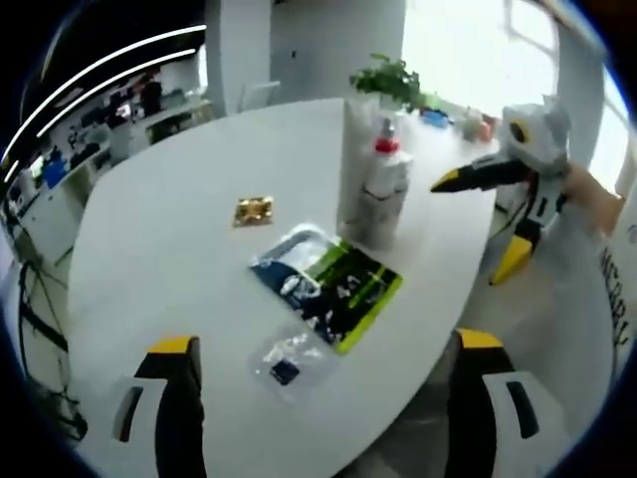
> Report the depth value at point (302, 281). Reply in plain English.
That's 9.4 in.
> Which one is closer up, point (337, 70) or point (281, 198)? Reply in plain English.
Going with point (281, 198).
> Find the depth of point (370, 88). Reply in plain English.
Looks like 31.8 in.
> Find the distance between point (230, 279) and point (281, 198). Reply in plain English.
I get 6.8 in.
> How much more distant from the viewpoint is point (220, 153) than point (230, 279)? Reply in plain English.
11.0 in, approximately.
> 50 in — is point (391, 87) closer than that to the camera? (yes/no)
Yes
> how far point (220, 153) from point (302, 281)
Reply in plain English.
18.9 in or so.
